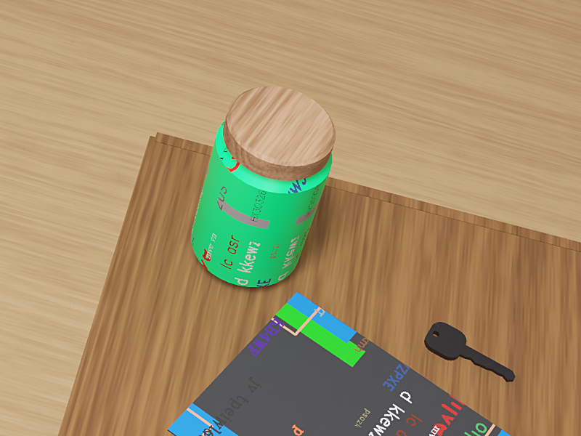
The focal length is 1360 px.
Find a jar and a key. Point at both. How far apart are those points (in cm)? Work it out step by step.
Jar: at (263, 186), depth ≈ 70.8 cm
Key: at (456, 347), depth ≈ 77.4 cm
Offset across the image ≈ 14.1 cm
Depth offset = 77.4 - 70.8 = 6.6 cm
Straight-line distance = sqrt(offset across the image^2 + depth offset^2) = sqrt(14.1^2 + 6.6^2) = 15.6 cm
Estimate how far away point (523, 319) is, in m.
0.804
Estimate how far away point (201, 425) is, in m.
0.686
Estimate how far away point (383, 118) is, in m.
1.366
